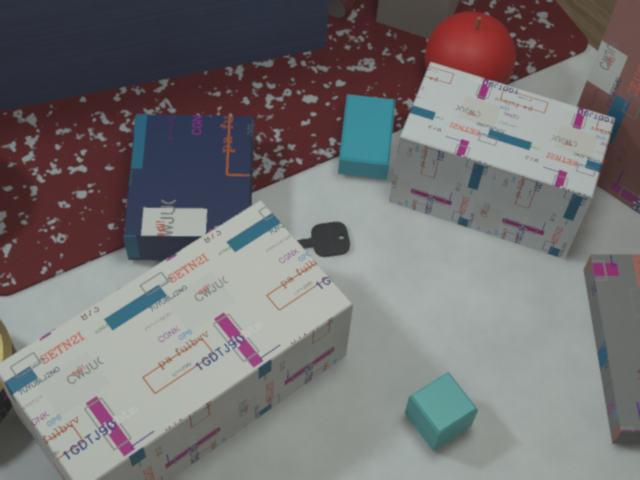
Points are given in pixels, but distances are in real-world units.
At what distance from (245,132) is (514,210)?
0.570ft

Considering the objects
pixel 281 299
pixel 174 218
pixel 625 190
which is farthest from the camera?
pixel 625 190

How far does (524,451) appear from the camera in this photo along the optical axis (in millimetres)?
639

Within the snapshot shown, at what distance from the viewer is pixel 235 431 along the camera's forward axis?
633 mm

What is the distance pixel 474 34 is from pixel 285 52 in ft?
0.438

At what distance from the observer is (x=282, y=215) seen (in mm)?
713

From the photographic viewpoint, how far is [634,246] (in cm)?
71.2

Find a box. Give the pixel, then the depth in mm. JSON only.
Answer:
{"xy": [499, 159], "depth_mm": 654}

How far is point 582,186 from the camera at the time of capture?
64.6 centimetres

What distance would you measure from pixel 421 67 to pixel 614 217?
0.167 meters

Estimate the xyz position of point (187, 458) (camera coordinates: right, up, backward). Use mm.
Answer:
(-72, -119, -614)

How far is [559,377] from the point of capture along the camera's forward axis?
26.11 inches

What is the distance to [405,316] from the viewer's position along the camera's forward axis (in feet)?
2.231

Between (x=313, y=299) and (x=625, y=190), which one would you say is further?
(x=625, y=190)

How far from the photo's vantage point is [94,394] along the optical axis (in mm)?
575

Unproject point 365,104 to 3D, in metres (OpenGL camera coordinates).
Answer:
(0.030, 0.088, -0.734)

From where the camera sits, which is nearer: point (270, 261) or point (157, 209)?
point (270, 261)

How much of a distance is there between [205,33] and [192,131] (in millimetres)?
73
